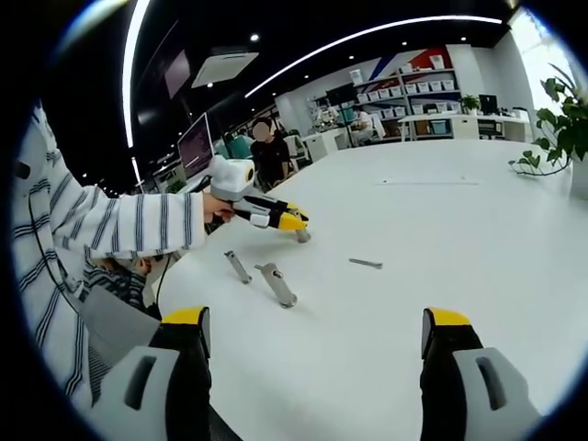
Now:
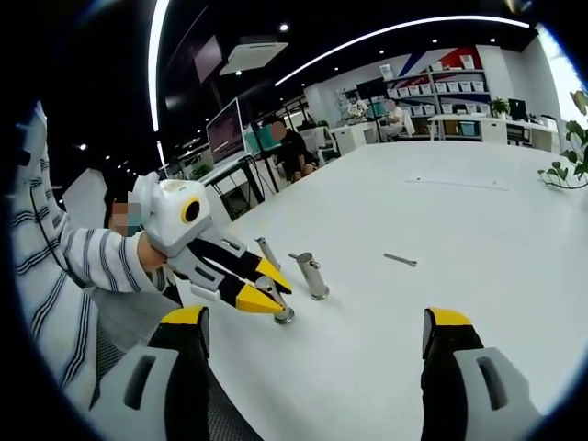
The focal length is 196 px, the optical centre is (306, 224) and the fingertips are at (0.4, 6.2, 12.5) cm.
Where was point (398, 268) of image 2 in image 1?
[364, 272]
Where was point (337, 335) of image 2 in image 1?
[307, 341]
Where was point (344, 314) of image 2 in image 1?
[313, 320]
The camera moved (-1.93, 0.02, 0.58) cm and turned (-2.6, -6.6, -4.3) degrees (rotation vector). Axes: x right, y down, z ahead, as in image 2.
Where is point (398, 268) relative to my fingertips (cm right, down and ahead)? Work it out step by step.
Same point in image 1: (364, 272)
Lens distortion: too large to triangulate
Depth by eye ≈ 23.6 cm
Right of the camera ≈ 12.2 cm
Down from the camera ≈ 5.8 cm
From the fingertips = (right, down, depth) − fingertips = (12.2, 5.8, 23.6) − (0.4, 6.2, 12.5) = (11.8, -0.4, 11.1) cm
Between the fingers? no
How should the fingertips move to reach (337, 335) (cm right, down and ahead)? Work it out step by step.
Same point in image 1: (307, 341)
Lens distortion: too large to triangulate
Depth by eye ≈ 18.3 cm
Right of the camera ≈ 3.3 cm
Down from the camera ≈ 11.9 cm
From the fingertips = (right, down, depth) − fingertips = (3.3, 11.9, 18.3) − (0.4, 6.2, 12.5) = (2.9, 5.7, 5.8) cm
Between the fingers? no
